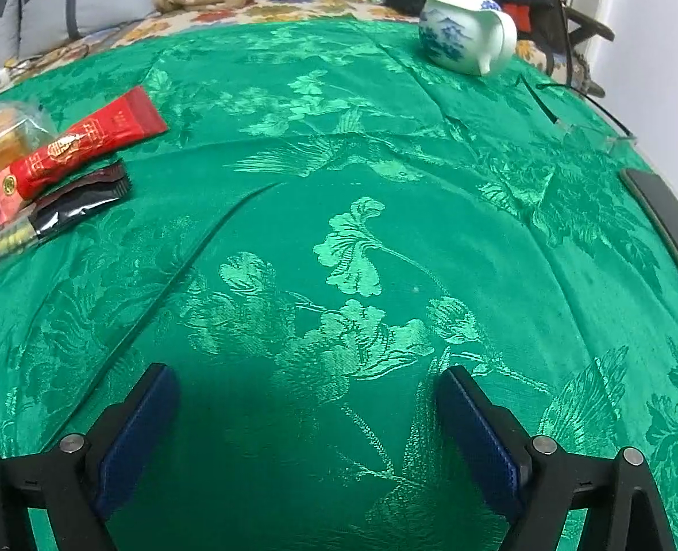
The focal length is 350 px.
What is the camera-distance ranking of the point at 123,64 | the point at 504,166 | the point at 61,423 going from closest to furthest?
the point at 61,423, the point at 504,166, the point at 123,64

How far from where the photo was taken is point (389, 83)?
26.5 centimetres

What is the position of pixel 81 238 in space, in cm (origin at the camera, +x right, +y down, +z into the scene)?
(-12.9, -1.9, 14.4)

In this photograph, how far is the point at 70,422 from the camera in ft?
0.31

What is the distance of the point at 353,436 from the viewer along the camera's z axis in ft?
0.35

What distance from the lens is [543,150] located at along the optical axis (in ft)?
0.74

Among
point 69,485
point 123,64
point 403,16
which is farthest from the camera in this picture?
point 403,16

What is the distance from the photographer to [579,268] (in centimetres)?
15.6

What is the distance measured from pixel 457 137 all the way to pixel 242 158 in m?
0.14

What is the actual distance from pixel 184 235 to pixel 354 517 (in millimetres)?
133

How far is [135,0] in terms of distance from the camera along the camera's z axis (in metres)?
0.74

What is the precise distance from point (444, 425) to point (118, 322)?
127 millimetres

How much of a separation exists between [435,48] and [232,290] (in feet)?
1.05

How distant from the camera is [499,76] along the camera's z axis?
1.053 ft

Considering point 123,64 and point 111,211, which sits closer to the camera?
point 111,211

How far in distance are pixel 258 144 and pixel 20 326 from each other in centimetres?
16.4

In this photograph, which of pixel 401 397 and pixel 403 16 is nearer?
pixel 401 397

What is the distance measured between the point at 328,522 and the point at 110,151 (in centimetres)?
23.5

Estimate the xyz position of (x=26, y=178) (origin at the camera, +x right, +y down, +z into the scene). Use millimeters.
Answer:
(-192, -61, 149)

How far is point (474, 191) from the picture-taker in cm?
18.2

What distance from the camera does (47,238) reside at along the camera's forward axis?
0.14 metres

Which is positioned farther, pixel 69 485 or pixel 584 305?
pixel 584 305

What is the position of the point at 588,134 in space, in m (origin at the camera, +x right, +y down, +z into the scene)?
(0.247, -0.135, 0.263)
